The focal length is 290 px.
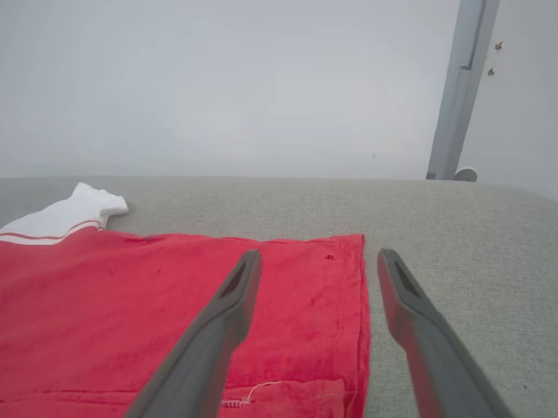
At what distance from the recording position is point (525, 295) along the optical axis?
19.8 cm

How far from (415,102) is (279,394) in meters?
0.474

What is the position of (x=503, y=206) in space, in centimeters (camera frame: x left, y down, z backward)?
(-24.5, -0.3, -28.5)

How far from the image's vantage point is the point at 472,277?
0.217 m

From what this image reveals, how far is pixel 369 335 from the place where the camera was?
7.62 inches

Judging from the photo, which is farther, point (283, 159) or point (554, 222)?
point (283, 159)

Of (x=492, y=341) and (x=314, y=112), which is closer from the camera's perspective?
(x=492, y=341)

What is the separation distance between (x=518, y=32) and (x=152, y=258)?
0.588m

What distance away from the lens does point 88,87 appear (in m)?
0.575

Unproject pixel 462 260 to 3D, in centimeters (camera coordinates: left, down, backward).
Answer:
(-16.0, 4.5, -23.2)

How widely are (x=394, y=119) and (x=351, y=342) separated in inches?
16.39

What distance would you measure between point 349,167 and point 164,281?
1.310 feet

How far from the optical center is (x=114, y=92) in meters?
0.572

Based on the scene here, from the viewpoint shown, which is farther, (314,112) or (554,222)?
(314,112)

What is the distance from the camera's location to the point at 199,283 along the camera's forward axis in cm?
26.7

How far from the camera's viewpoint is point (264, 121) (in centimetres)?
54.2

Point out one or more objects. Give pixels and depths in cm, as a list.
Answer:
- grey post [458, 98]: 45.9 cm
- pale wall [203, 87]: 53.3 cm

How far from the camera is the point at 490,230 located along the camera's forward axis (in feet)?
0.842
